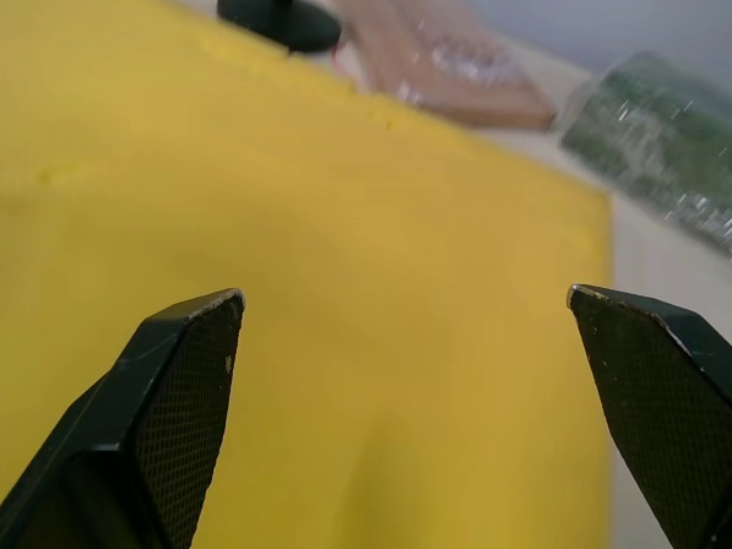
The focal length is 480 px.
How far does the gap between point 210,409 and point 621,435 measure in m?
0.071

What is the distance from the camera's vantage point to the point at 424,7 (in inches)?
17.84

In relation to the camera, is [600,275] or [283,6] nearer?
[600,275]

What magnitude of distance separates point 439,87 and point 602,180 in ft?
0.466

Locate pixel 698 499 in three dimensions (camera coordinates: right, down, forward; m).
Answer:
(0.044, 0.030, 0.065)

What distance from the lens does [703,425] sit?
0.063m

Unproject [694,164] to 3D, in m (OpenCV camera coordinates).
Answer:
(0.222, -0.074, 0.326)

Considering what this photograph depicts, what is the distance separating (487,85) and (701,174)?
0.164 meters

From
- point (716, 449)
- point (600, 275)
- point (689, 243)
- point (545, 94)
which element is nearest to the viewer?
point (716, 449)

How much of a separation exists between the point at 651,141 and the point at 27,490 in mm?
388

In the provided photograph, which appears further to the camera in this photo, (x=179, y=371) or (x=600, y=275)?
(x=600, y=275)

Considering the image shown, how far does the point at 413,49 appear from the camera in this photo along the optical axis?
38.8cm

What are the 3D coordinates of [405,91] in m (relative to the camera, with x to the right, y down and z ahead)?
(0.028, -0.130, 0.342)

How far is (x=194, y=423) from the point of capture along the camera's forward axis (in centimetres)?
7.3

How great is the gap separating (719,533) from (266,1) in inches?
18.31

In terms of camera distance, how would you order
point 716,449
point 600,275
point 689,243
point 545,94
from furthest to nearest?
point 545,94
point 689,243
point 600,275
point 716,449

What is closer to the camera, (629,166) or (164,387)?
(164,387)

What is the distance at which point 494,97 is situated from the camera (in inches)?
14.59

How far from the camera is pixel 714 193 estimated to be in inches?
12.79

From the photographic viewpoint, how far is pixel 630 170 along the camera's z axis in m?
0.351

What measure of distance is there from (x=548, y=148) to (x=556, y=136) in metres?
0.016

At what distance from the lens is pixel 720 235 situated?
1.080 ft

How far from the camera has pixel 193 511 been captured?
7.2 cm
